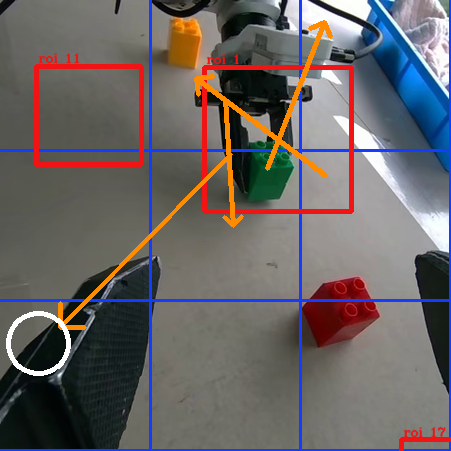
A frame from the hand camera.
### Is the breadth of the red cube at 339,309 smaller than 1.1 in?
nope

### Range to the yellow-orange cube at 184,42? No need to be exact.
~14 in

